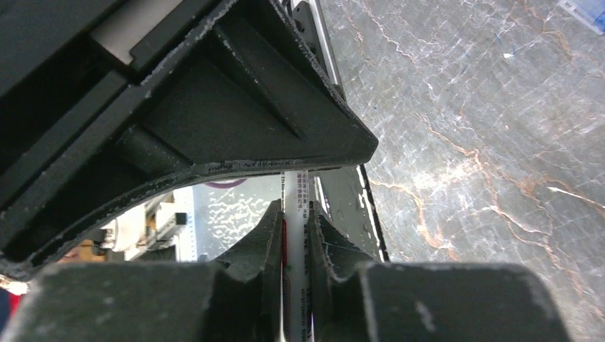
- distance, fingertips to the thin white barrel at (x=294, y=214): 2.9 cm.
